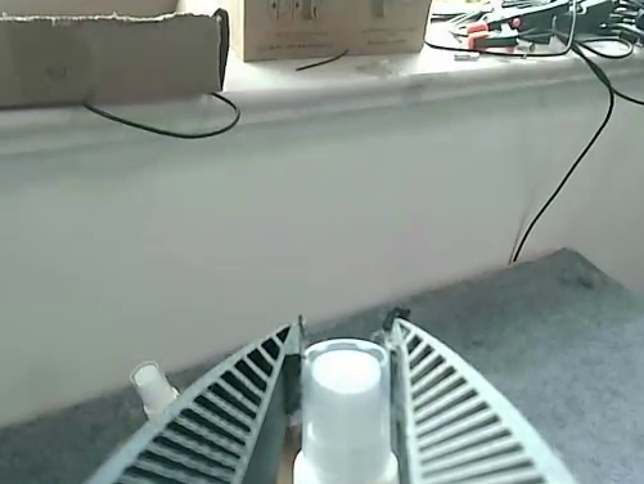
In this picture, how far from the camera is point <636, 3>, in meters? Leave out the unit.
0.713

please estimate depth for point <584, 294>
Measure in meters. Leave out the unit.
0.733

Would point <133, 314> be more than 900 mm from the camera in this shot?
no

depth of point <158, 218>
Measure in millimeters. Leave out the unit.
477

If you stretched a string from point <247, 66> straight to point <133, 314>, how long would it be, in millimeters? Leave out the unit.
233

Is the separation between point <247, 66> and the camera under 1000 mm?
yes

